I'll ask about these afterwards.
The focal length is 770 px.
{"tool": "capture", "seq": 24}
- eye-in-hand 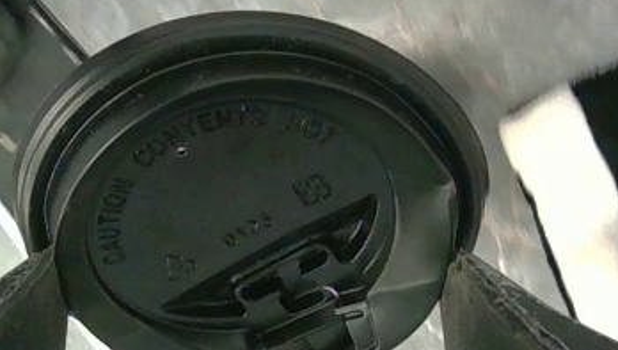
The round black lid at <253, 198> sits 14 cm from the camera.
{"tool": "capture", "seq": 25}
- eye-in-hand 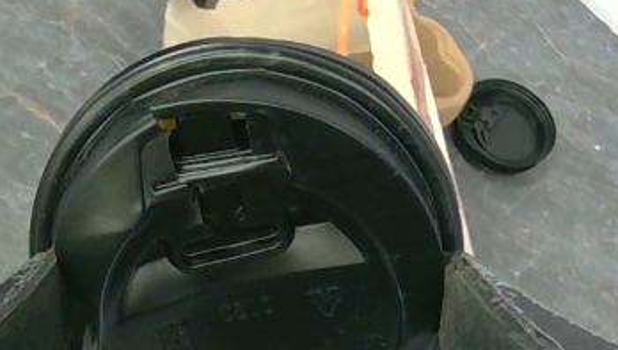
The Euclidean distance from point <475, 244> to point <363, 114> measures 55 cm.
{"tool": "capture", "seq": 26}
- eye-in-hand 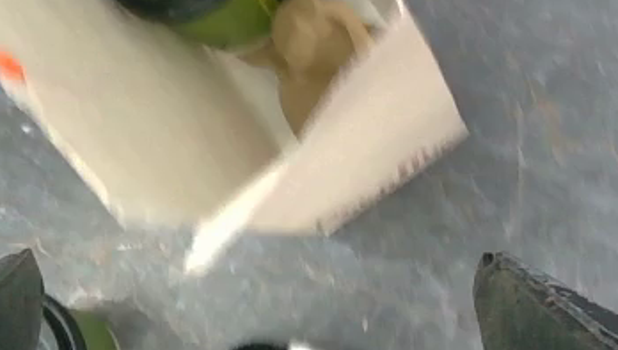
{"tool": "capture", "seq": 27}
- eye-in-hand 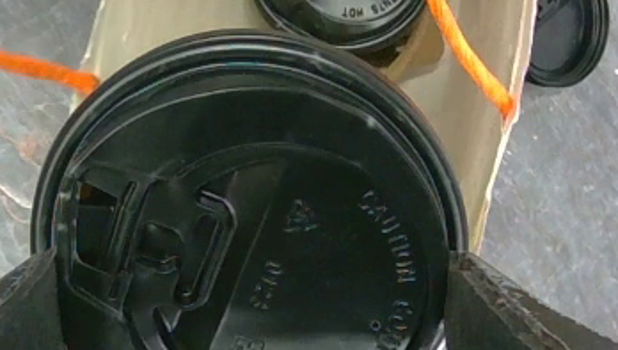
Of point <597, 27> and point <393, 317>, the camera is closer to point <393, 317>.
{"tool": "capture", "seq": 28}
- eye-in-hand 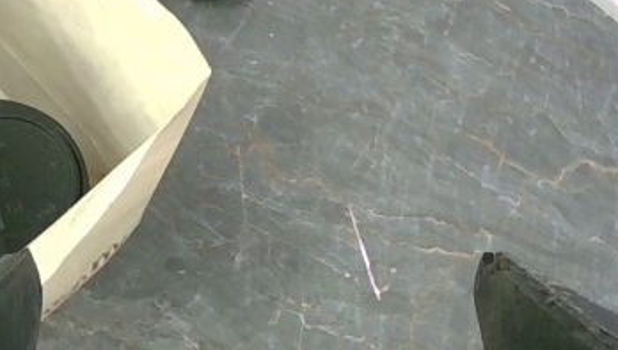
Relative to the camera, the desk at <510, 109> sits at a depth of 61 cm.
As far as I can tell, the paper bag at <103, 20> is 30 cm from the camera.
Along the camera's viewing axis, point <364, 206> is 55 cm out.
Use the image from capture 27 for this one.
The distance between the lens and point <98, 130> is 14 cm.
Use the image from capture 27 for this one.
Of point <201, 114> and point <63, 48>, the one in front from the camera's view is point <201, 114>.
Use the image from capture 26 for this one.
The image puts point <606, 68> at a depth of 50 cm.
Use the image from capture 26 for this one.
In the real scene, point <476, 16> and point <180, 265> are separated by 26 cm, point to point.
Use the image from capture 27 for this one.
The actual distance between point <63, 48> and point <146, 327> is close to 32 cm.
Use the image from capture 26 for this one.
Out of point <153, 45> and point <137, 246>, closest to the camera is point <153, 45>.
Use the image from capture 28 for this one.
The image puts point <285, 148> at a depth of 55 cm.
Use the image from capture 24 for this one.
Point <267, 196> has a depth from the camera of 14 cm.
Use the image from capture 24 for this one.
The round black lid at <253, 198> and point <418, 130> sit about 3 cm from each other.
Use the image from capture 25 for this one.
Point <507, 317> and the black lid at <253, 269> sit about 5 cm from each other.
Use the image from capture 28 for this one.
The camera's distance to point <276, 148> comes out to 54 cm.
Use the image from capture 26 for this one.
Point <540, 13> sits 52 cm from the camera.
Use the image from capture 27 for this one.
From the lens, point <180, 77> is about 14 cm away.
